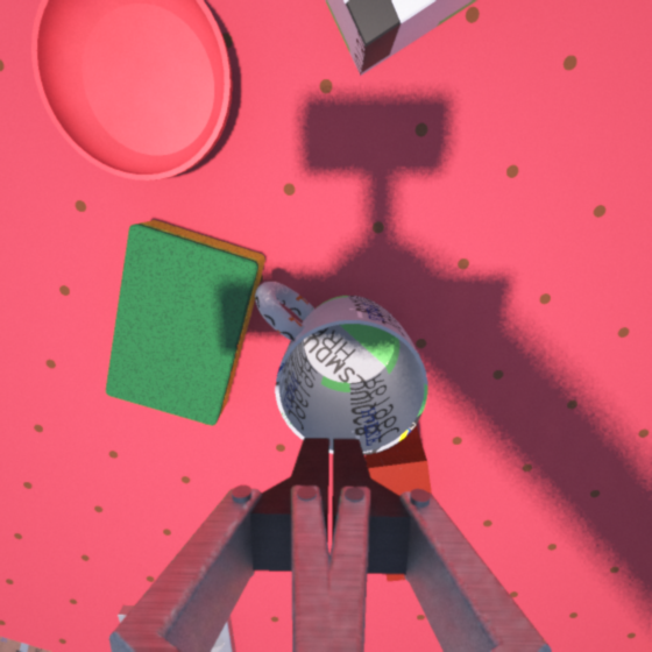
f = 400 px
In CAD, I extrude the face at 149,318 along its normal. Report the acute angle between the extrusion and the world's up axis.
0 deg
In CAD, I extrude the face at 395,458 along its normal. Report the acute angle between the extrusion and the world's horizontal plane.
0 deg
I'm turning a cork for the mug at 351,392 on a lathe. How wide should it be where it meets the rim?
6.9 cm
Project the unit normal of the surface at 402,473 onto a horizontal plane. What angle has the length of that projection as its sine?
0 deg
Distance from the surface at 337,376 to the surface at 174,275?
11.5 cm
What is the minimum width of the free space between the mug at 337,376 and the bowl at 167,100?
6.8 cm
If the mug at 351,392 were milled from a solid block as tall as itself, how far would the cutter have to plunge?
6.4 cm
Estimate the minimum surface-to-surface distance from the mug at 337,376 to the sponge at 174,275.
0.7 cm
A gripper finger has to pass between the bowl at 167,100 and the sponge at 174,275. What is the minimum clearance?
2.2 cm
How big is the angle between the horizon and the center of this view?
70 deg
